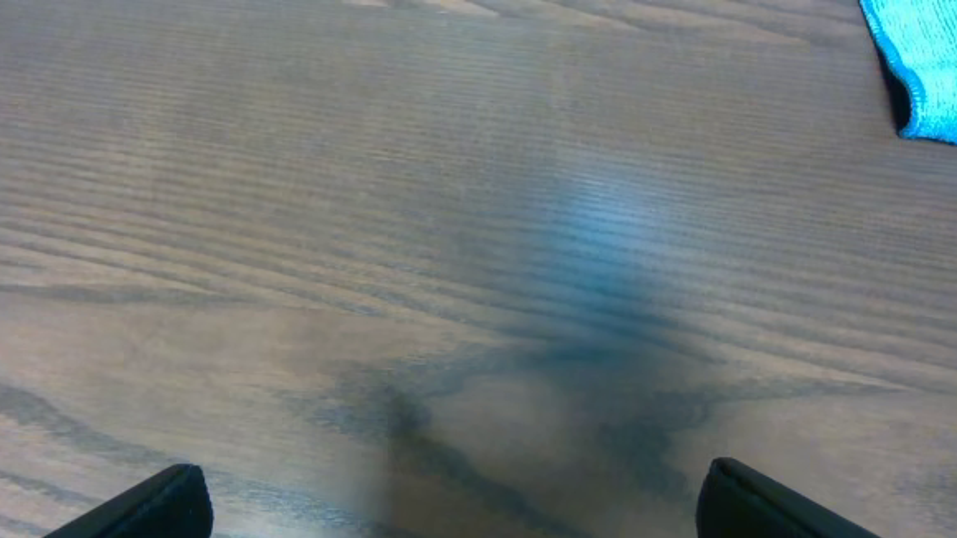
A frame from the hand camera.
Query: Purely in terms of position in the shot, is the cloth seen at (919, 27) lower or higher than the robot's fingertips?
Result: In the shot, the cloth seen at (919, 27) appears higher than the robot's fingertips.
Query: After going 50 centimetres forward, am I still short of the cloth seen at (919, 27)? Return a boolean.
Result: False
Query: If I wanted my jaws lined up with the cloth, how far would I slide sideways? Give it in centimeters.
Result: 23.8 centimetres to the right, roughly.
